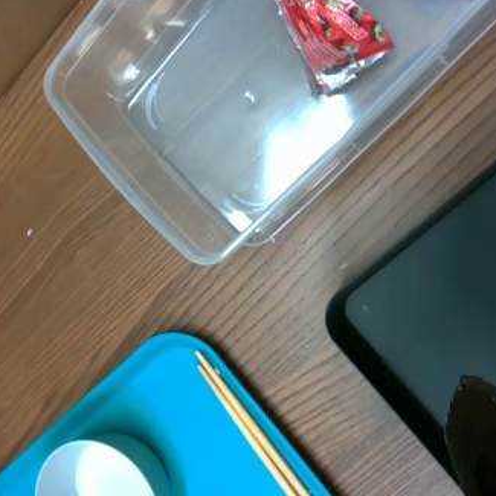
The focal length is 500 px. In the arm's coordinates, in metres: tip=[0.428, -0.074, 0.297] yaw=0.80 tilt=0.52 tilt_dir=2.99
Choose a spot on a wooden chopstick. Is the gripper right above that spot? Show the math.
Wooden chopstick: at (266, 450)
Spot straight below the gripper: (336, 257)
Error right in the picture ≈ -0.054 m
Error up in the picture ≈ -0.161 m
Picture right, in the arm's axes = (cos(yaw), sin(yaw)) = (cos(0.80), sin(0.80)) = (0.697, 0.717)
Picture up, in the arm's axes = (-sin(yaw), cos(yaw)) = (-0.717, 0.697)
Move = error right × picture right + error up × picture up = -0.054 × (0.697, 0.717) + (-0.161) × (-0.717, 0.697) = (0.078, -0.151) m
Goal = tip + move = (0.428, -0.074) + (0.078, -0.151) = (0.506, -0.225) m
Length of the move = √(0.078² + (-0.151)²) = 0.170 m
Lined up (within 0.02 m)? 0.170 ≥ 0.02, so no
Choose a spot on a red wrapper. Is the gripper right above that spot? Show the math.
Red wrapper: at (341, 37)
Spot straight below the gripper: (336, 257)
Error right in the picture ≈ 0.005 m
Error up in the picture ≈ 0.165 m
Picture right, in the arm's axes = (cos(yaw), sin(yaw)) = (cos(0.80), sin(0.80)) = (0.697, 0.717)
Picture up, in the arm's axes = (-sin(yaw), cos(yaw)) = (-0.717, 0.697)
Move = error right × picture right + error up × picture up = 0.005 × (0.697, 0.717) + 0.165 × (-0.717, 0.697) = (-0.115, 0.119) m
Goal = tip + move = (0.428, -0.074) + (-0.115, 0.119) = (0.313, 0.045) m
Length of the move = √((-0.115)² + 0.119²) = 0.165 m
Lined up (within 0.02 m)? 0.165 ≥ 0.02, so no
